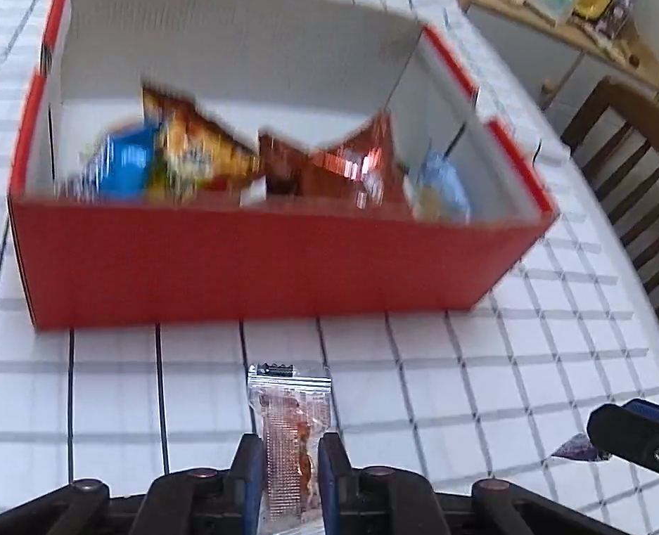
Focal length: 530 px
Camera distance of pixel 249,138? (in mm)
389 millimetres
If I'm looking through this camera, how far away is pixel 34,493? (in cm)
19.9 centimetres
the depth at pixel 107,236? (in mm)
197 millimetres
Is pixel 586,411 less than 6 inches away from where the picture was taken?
no
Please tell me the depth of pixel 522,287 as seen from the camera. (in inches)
15.8 inches
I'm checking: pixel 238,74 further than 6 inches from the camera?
yes
